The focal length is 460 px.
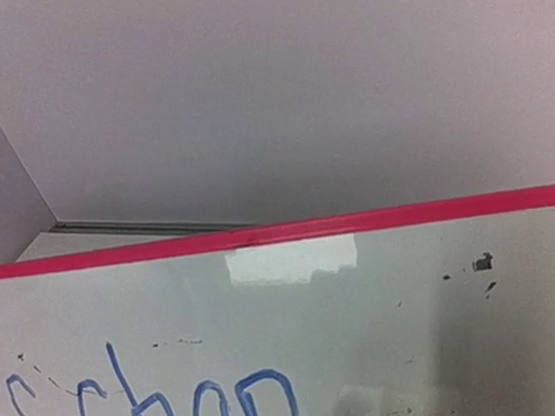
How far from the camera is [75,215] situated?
2.764 feet

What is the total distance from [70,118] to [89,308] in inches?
22.92

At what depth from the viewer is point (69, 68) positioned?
59.3cm

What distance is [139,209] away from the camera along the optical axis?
2.429 ft

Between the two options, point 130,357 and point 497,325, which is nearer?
point 497,325

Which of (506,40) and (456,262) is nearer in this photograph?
(456,262)

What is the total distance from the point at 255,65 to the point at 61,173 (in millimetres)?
471

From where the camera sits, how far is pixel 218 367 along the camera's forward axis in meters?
0.16

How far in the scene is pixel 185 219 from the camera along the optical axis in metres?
0.71

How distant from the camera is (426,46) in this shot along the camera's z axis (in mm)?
401

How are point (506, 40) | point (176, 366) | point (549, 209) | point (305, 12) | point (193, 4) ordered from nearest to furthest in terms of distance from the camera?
point (549, 209), point (176, 366), point (506, 40), point (305, 12), point (193, 4)

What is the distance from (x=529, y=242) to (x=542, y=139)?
1.140ft

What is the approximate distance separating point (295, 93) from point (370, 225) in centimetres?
37.6

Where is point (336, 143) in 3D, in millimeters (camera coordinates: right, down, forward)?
(67, -74, 516)

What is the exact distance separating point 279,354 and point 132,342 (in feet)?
0.19

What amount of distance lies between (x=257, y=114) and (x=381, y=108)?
148 mm

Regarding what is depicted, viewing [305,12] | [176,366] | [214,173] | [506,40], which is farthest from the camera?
[214,173]

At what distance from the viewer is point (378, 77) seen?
44.3 cm

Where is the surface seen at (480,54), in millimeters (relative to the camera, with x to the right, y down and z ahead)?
(189, -147, 384)

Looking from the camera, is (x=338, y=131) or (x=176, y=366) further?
(x=338, y=131)

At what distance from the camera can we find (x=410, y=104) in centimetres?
44.8

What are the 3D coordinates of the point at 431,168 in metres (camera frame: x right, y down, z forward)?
(0.171, -0.045, 0.487)

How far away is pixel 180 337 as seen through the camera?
0.524 feet
